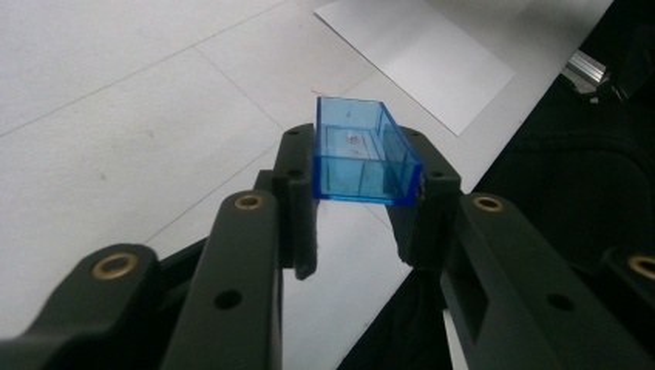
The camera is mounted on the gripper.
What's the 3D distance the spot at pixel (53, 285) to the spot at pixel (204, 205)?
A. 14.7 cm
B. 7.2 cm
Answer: B
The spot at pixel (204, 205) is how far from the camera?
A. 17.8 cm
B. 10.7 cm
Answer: A
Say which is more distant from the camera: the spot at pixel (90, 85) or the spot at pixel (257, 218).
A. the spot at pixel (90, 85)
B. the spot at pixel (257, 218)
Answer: A
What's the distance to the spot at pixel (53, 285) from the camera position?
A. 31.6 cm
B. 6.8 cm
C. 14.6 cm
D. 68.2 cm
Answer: C
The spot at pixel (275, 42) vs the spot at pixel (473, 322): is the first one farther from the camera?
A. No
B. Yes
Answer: B
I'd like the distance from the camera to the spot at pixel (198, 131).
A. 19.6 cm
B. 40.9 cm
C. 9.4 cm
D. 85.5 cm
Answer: A
